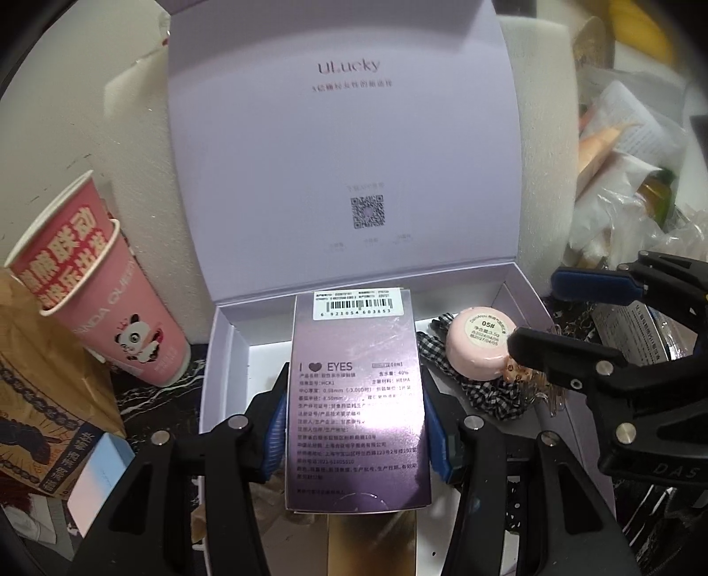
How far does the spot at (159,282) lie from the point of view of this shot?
16.9cm
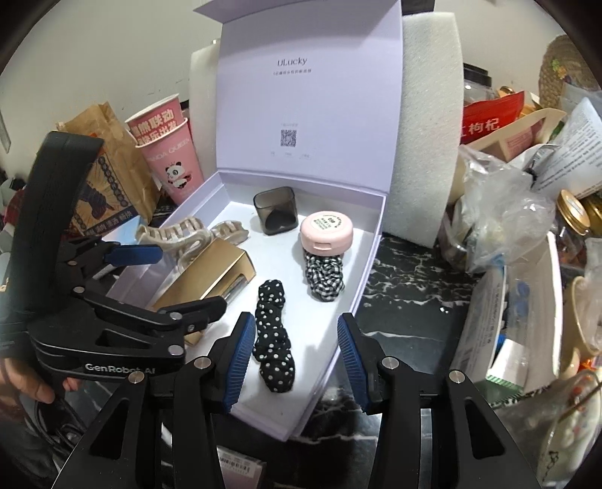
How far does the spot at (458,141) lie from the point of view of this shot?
14.7cm
